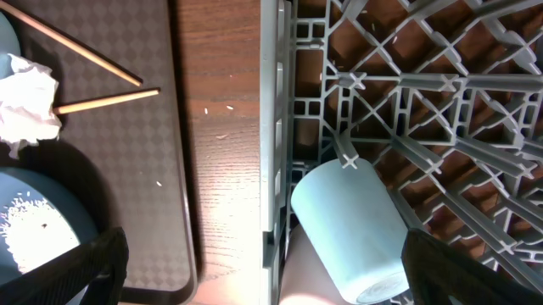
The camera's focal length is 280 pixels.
### Report the 3D vector pointing from the gripper's fingertips to the tissue. Axes: x right, y down, z forward. Units: millimeters.
-253, -64, 195

